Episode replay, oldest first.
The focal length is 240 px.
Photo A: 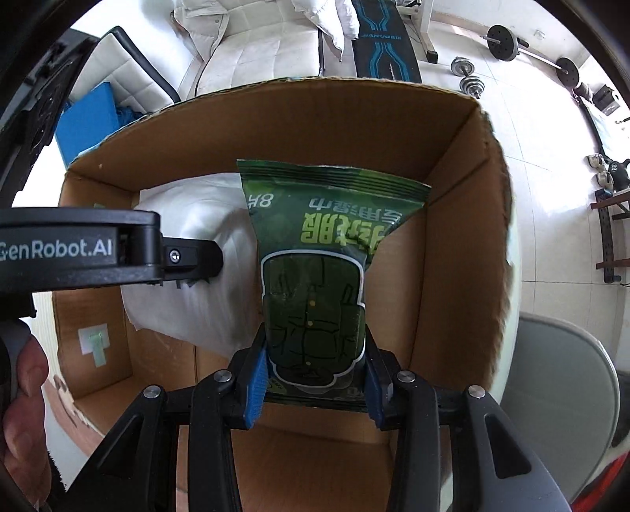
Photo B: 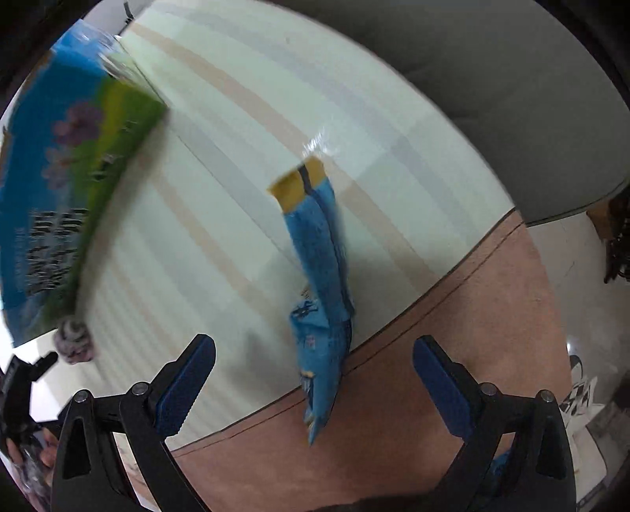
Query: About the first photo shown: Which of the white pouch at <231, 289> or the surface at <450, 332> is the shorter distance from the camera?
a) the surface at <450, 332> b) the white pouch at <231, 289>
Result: a
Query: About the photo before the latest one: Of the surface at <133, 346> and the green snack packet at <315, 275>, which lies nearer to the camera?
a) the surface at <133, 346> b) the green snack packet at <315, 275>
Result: b
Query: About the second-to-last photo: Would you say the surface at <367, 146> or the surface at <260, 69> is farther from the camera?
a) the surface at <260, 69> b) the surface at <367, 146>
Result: a
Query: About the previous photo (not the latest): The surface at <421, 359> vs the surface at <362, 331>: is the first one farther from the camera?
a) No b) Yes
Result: b
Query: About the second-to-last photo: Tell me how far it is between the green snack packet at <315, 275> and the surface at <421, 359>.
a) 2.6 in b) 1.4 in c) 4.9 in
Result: c
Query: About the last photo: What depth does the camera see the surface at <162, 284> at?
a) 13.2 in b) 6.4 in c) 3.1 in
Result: b
